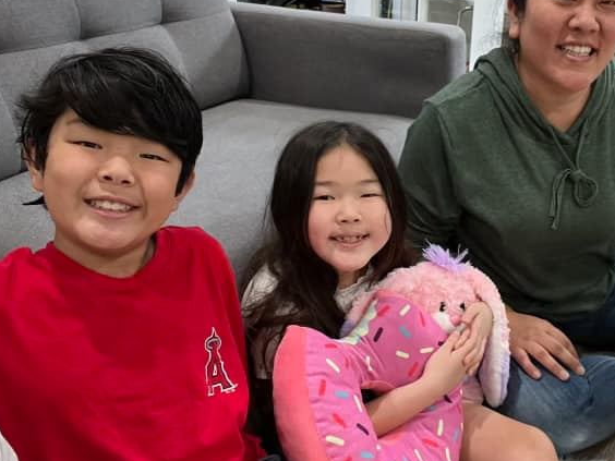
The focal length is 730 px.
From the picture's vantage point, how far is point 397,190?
1.16m

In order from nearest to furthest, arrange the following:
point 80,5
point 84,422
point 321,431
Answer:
point 84,422, point 321,431, point 80,5

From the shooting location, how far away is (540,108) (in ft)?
4.36

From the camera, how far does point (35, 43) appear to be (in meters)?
1.79

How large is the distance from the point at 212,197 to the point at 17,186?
404 mm

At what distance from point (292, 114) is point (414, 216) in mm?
884

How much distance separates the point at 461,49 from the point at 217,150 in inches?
31.6

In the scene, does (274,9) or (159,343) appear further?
(274,9)

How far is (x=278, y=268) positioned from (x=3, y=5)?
101 centimetres

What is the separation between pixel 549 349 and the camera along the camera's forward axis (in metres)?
1.34

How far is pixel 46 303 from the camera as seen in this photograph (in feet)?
2.83

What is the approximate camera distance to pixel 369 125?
1978 millimetres

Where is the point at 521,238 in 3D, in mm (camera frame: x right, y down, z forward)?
(406, 15, 1340)

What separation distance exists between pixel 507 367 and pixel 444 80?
3.64ft

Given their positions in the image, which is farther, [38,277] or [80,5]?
[80,5]

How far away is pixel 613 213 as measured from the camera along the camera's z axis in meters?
1.35

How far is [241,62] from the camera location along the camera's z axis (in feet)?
7.54

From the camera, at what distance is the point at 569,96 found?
133cm

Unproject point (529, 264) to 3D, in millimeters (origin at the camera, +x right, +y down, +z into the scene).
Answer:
(434, 66, 1384)

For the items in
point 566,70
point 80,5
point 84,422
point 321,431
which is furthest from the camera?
point 80,5

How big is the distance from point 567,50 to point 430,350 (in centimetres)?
59

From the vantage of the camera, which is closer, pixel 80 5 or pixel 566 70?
pixel 566 70

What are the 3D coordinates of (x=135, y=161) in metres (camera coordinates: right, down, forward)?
(-0.20, -0.08, 0.86)
